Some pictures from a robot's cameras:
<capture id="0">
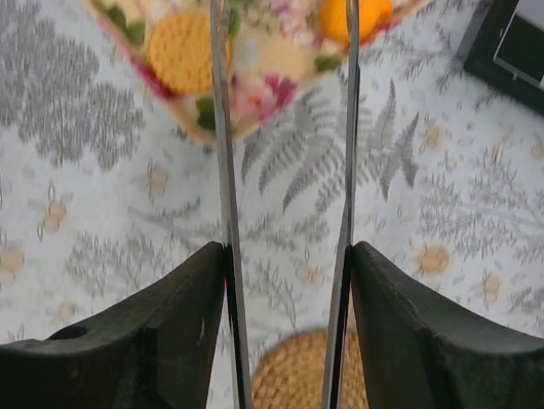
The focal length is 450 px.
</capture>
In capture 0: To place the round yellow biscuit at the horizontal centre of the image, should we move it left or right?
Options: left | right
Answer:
right
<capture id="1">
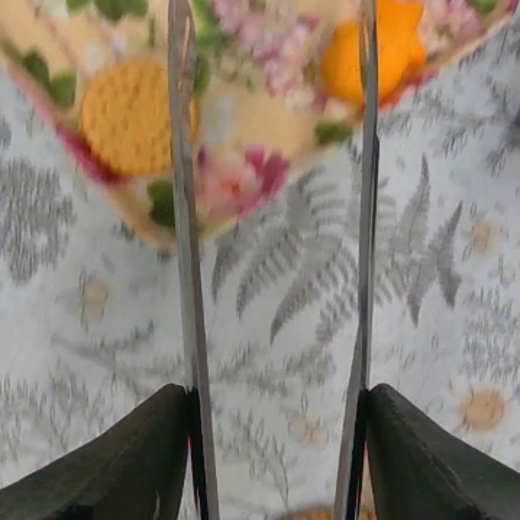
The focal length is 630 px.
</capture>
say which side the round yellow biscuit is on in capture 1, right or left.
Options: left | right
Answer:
left
